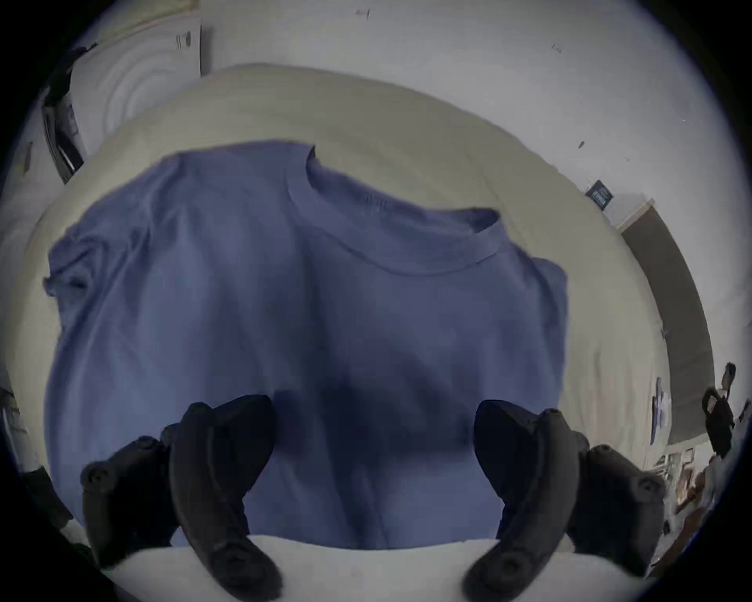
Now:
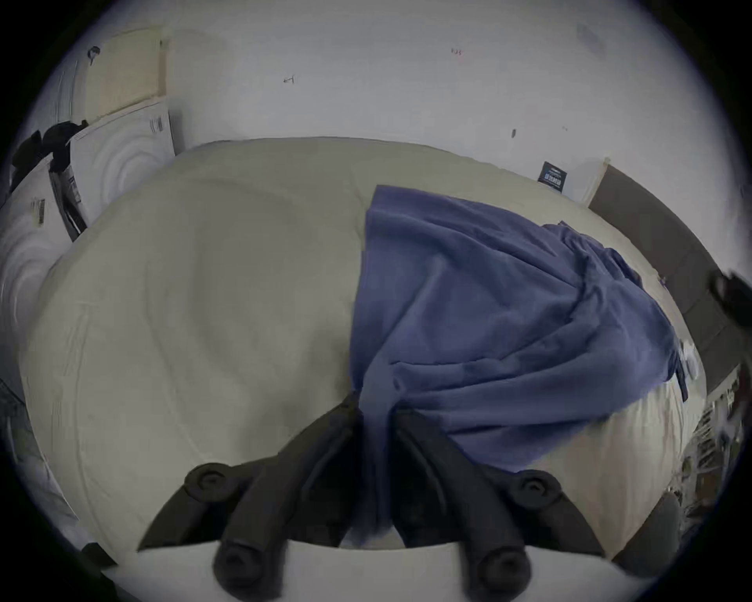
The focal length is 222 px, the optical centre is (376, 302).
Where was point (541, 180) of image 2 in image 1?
[588, 195]
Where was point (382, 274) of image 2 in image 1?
[559, 351]
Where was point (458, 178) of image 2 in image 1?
[549, 193]
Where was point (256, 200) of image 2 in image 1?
[388, 175]
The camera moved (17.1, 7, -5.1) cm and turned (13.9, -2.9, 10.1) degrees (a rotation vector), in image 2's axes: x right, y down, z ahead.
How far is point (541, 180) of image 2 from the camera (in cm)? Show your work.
Same point in image 1: (588, 195)
Lens distortion: too large to triangulate
Depth: about 80.6 cm
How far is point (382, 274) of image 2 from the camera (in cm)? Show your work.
Same point in image 1: (559, 351)
Lens distortion: too large to triangulate
Depth: about 18.1 cm
